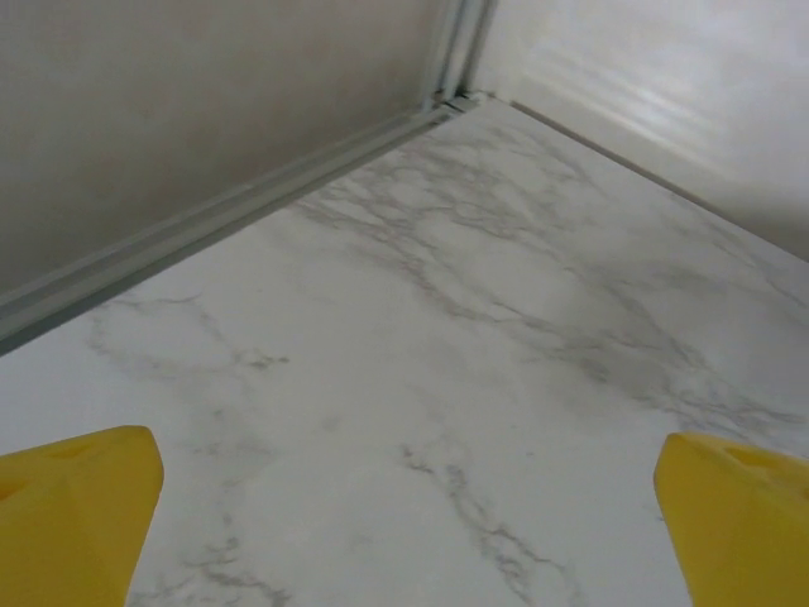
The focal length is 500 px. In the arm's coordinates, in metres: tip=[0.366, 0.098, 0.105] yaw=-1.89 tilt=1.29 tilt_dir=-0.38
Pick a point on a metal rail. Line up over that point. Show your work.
Metal rail: at (252, 202)
Spot straight below the gripper: (343, 585)
Error right in the picture ≈ -0.075 m
Error up in the picture ≈ 0.198 m
Picture right, in the arm's axes = (cos(yaw), sin(yaw)) = (cos(-1.89), sin(-1.89)) = (-0.314, -0.949)
Picture up, in the arm's axes = (-sin(yaw), cos(yaw)) = (0.949, -0.314)
Move = error right × picture right + error up × picture up = -0.075 × (-0.314, -0.949) + 0.198 × (0.949, -0.314) = (0.211, 0.009) m
Target = tip + move = (0.366, 0.098) + (0.211, 0.009) = (0.577, 0.107) m
Distance to move = √(0.211² + 0.009²) = 0.211 m
Lined up to begin with (within 0.02 m)? 0.211 ≥ 0.02, so no
